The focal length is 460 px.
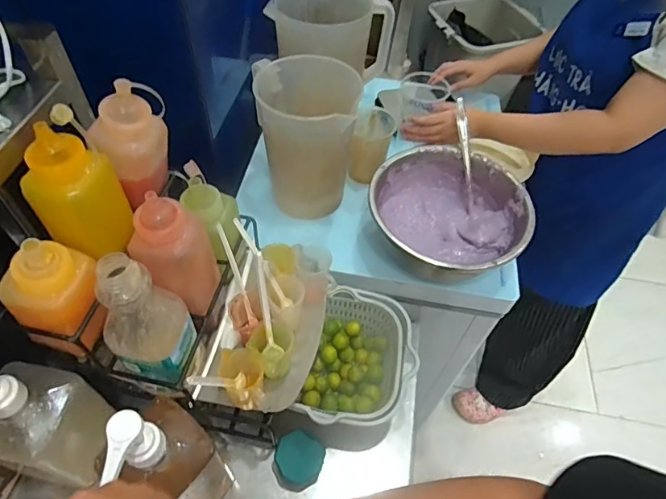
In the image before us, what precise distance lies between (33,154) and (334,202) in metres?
0.51

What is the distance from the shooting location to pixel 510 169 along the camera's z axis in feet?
3.15

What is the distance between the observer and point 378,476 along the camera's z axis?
68.1 centimetres

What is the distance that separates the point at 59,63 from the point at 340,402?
22.10 inches

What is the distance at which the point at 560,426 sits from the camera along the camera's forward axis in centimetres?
143.2

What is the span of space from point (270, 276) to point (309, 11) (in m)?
0.58

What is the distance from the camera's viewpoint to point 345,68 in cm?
73.4

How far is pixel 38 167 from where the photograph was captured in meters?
0.45

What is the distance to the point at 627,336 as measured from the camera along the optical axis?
5.022 ft

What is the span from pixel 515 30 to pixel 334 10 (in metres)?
1.26

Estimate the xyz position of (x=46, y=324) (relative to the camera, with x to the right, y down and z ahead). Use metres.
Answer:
(-0.298, 0.078, 0.469)

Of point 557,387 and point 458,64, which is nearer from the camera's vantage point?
point 458,64

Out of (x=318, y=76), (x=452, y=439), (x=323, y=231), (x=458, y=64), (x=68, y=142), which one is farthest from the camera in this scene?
(x=452, y=439)

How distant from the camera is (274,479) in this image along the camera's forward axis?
0.64m

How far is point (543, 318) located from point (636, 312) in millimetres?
585

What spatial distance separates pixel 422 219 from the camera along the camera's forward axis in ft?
2.73

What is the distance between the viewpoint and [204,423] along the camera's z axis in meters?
0.65

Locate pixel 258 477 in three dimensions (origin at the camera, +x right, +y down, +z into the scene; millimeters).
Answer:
(-105, 322, 643)

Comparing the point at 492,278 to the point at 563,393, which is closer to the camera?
the point at 492,278

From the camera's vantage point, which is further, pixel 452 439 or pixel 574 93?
pixel 452 439

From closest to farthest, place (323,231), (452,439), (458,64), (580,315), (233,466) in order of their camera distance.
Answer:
(233,466)
(323,231)
(458,64)
(580,315)
(452,439)

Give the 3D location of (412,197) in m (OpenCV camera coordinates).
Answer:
(0.148, -0.097, 0.855)

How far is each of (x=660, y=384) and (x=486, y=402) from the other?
1.964ft
